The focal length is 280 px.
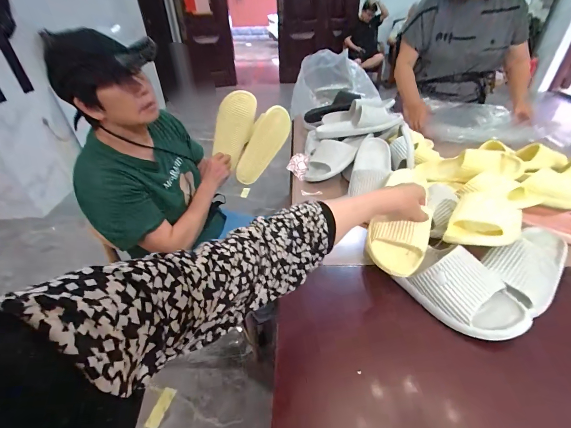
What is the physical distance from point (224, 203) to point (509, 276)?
82.3 centimetres

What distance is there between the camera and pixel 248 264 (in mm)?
301

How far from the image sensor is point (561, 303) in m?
0.478

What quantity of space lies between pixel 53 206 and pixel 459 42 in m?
2.580

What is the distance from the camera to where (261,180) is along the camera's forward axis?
2.351 meters

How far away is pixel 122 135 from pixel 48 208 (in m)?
1.772

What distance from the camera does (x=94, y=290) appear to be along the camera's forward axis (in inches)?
7.62

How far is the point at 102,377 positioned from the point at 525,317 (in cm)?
55.7

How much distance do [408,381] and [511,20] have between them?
1422mm

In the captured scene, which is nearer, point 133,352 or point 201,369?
point 133,352

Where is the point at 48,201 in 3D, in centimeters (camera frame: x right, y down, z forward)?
(-164.1, -8.9, 196.2)

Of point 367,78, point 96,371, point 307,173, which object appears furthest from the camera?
point 367,78

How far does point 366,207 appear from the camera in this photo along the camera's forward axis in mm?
452

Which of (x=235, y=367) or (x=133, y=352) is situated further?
(x=235, y=367)

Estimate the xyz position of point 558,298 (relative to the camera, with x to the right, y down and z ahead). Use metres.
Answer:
(0.468, 0.144, 0.487)

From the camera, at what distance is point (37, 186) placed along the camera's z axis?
1909mm

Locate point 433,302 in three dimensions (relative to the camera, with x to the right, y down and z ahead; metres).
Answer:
(0.254, 0.152, 0.487)

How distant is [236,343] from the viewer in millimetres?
1217

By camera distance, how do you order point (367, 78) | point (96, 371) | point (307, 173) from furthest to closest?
point (367, 78) > point (307, 173) > point (96, 371)

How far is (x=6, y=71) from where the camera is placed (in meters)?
1.798

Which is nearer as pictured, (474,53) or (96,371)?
(96,371)

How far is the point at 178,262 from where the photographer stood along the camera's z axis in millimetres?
253

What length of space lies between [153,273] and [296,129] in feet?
4.163
